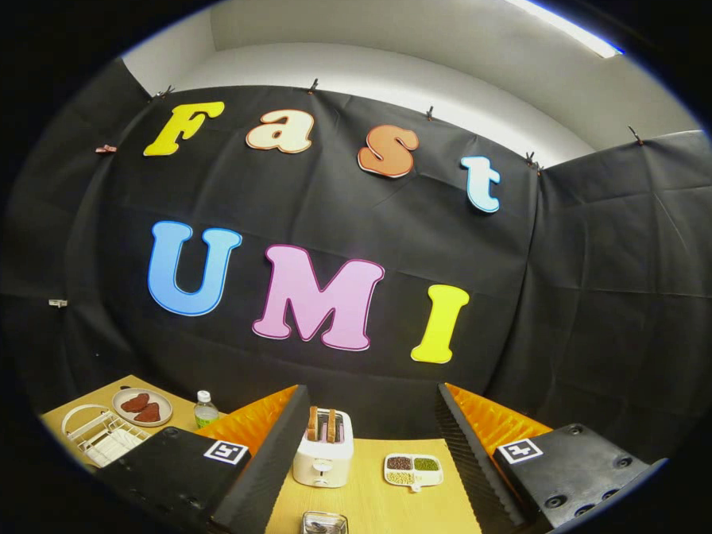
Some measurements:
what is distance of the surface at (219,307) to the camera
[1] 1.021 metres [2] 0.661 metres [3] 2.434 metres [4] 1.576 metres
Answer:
2
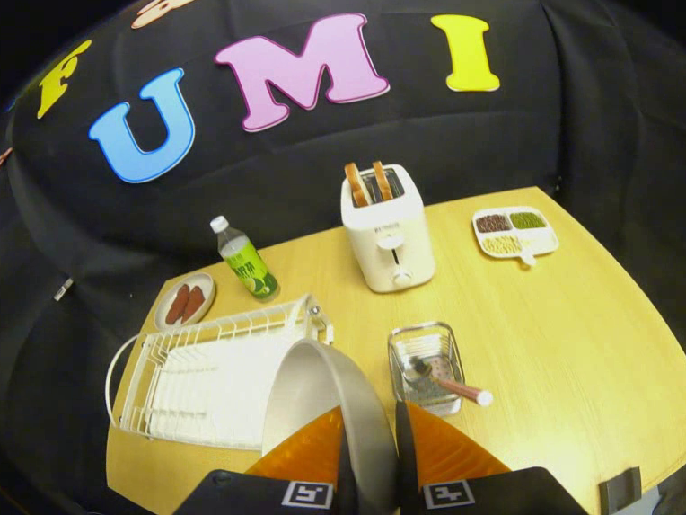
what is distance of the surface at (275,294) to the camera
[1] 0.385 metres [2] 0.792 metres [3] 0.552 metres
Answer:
3
